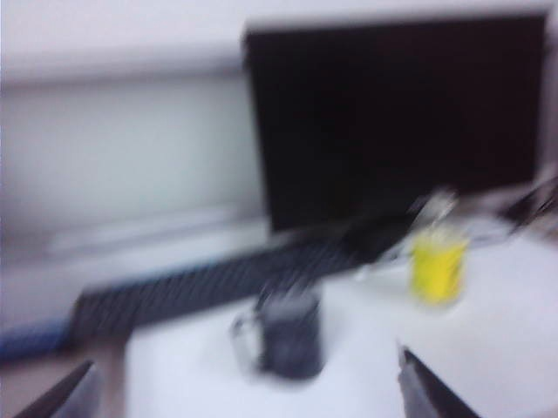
1. How far is pixel (398, 149) to pixel (364, 268)?
A. 10.2 cm B. 40.3 cm C. 80.0 cm D. 20.3 cm
D
2. How far does pixel (398, 149) lie from the point of view of this shot?
A. 33.6 cm B. 122.0 cm C. 64.1 cm D. 17.7 cm
C
3. From this vantage point, how far off is pixel (528, 26)?
A. 29.7 cm B. 63.9 cm
B
4. Tell me how far into the scene pixel (504, 206) sits, measured from the camera.
A. 53.8 cm B. 87.4 cm
B
5. Measure how far pixel (187, 400) and pixel (504, 206) are from each other.
A. 35.6 cm B. 76.6 cm
B
6. How much distance lies between pixel (309, 38) and pixel (375, 127), point to point?
A. 8.0 cm B. 34.7 cm C. 16.7 cm
C
7. From the camera, how far is pixel (375, 127)?
A. 114.3 cm B. 61.5 cm
B
8. How far away does pixel (364, 268) sit from the point where this was shot?
A. 32.9 cm B. 65.7 cm C. 16.5 cm D. 8.2 cm
B
